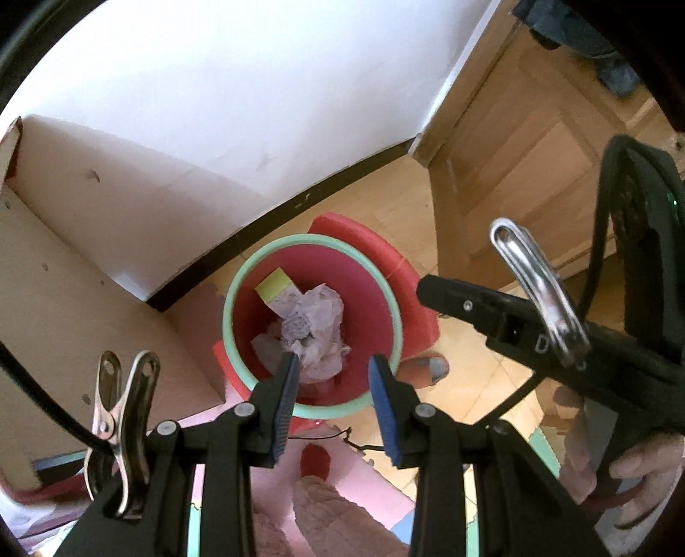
Q1. Please determine how far apart pixel (276,175) and pixel (460,325) are.
1. 0.446 m
2. 0.803 m
A1. 2

Q2. What distance is pixel (452,359) from the camera at?
1. 1.278 m
2. 0.842 m
A2. 2

Q3. Checking: how far is the red bin at (368,300) from the yellow-ended carton at (278,291)?
1. 0.140 m
2. 0.076 m
3. 0.473 m
4. 0.257 m
A3. 1

